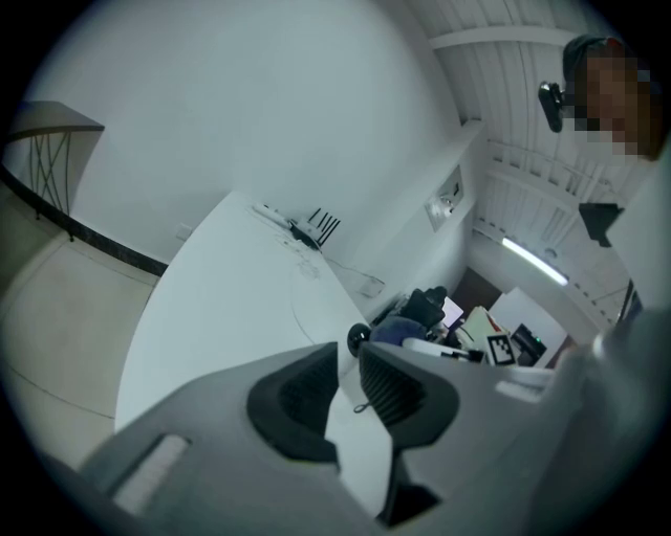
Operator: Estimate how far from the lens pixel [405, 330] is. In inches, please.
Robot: 9.1 in
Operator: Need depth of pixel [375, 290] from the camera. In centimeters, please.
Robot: 162.1 cm
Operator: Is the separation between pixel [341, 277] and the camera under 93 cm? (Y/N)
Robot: N
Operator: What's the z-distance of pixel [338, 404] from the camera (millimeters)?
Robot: 223 mm
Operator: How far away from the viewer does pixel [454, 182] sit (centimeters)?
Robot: 124.6 cm
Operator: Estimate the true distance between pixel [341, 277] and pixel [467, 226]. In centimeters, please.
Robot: 267.3 cm
